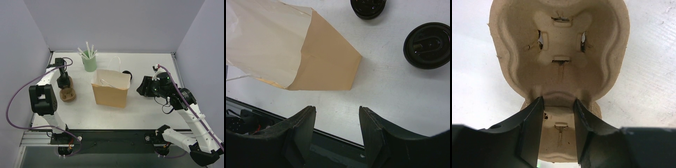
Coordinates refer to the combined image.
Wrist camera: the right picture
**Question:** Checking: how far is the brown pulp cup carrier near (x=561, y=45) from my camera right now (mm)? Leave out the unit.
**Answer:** 150

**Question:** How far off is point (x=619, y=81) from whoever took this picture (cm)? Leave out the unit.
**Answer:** 19.9

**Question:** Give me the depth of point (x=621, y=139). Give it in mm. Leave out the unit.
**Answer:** 34

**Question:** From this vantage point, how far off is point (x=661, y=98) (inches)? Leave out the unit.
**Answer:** 8.3

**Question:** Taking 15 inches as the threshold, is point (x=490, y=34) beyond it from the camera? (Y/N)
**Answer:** N.

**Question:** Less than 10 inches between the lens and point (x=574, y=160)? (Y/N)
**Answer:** Y.

